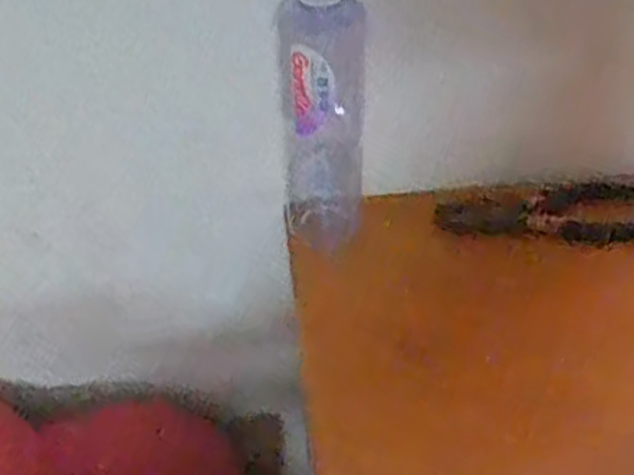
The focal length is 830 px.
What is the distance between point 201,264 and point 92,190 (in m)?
0.124

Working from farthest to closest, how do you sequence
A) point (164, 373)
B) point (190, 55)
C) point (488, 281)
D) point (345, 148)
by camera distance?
point (164, 373), point (488, 281), point (345, 148), point (190, 55)

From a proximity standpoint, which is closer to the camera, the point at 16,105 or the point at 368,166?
the point at 16,105

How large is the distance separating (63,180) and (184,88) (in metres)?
0.139

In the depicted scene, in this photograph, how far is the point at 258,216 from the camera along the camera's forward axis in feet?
2.343

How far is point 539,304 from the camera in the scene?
0.756 metres

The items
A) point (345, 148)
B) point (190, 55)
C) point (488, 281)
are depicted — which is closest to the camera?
point (190, 55)

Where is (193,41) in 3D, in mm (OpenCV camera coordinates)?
(-90, -143, 606)

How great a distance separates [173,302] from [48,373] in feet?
0.540

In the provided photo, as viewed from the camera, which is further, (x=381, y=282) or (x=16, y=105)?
(x=381, y=282)

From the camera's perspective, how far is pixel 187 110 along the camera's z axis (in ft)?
2.119

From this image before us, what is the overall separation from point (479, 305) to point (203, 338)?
27.7 cm

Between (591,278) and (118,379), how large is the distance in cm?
47.8

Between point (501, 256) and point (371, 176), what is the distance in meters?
0.240

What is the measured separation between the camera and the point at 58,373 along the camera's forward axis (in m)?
0.850

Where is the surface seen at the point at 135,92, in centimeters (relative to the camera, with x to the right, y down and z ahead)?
(-14.1, -11.2, 64.3)

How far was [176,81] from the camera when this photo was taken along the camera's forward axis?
2.072 feet

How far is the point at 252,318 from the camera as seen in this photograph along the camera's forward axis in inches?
32.30

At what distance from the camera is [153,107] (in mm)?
648

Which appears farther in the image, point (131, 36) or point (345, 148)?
point (345, 148)

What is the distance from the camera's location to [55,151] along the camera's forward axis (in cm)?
67.3

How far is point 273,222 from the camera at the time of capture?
71.9cm

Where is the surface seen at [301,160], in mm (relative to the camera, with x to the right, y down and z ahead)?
(-13, -63, 681)
